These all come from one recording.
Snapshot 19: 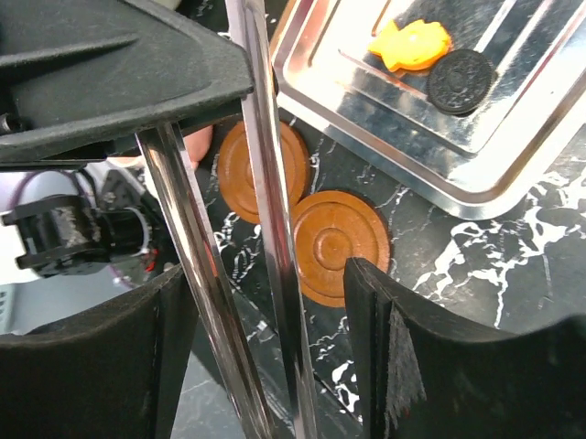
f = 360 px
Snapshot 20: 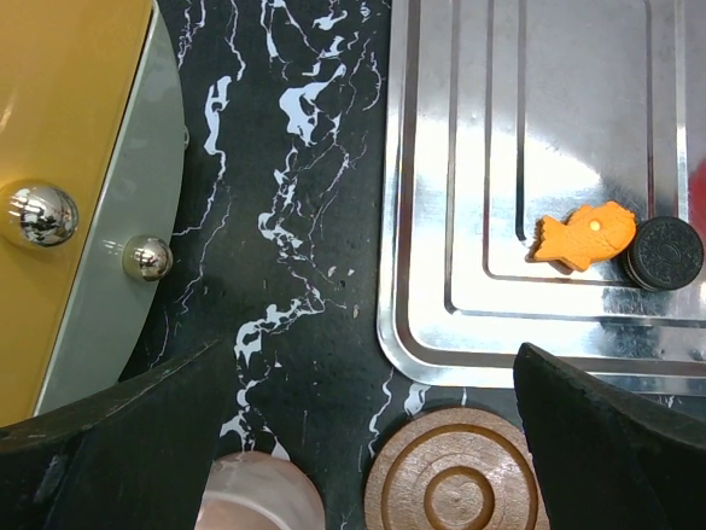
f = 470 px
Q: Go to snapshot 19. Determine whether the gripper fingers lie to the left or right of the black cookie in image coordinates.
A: left
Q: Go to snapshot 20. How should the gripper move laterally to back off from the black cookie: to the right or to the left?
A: left
